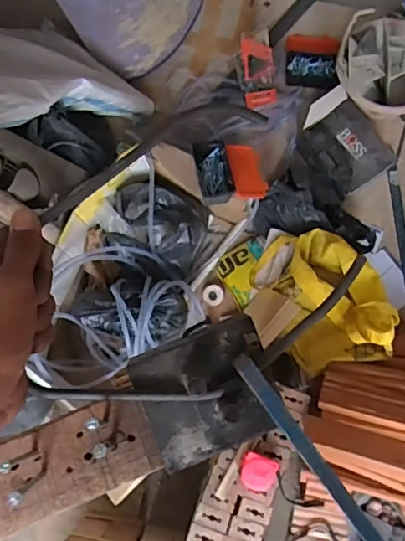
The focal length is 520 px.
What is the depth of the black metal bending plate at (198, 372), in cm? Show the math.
Opposite edges: (132, 385), (255, 337)
Actual size ≈ 9.0 cm
Size in pixels = sqrt((255 - 132)^2 + (385 - 337)^2) = 132 px
Depth = focal length * actual size / size in pixels = 520 * 9.0 / 132 = 35.5 cm
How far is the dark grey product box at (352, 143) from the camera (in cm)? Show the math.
Opposite edges: (309, 179), (378, 132)
Actual size ≈ 21.9 cm
Size in pixels = sqrt((378 - 309)^2 + (179 - 132)^2) = 83 px
Depth = focal length * actual size / size in pixels = 520 * 21.9 / 83 = 137.2 cm
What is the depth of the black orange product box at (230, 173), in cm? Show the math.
Opposite edges: (198, 183), (268, 184)
Actual size ≈ 16.6 cm
Size in pixels = sqrt((268 - 198)^2 + (184 - 183)^2) = 70 px
Depth = focal length * actual size / size in pixels = 520 * 16.6 / 70 = 123.3 cm
